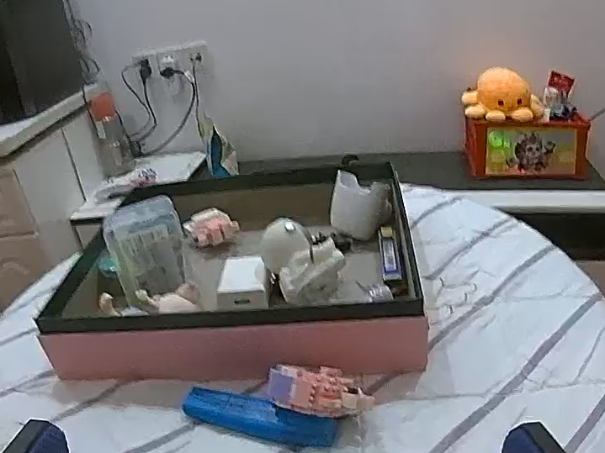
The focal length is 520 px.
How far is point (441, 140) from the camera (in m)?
1.456
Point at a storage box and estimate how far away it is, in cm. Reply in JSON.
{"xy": [532, 150], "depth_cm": 120.8}
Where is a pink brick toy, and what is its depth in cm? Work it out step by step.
Position in the image: (321, 392)
Edge pixels: (268, 386), (370, 396)
Size in pixels = sqrt((370 - 268)^2 + (396 - 386)^2) = 102 px
True size: about 6.1 cm
Distance from the camera = focal length * true size / size in pixels = 520 * 6.1 / 102 = 31.1 cm
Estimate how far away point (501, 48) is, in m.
1.272
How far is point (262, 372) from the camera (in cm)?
35.6
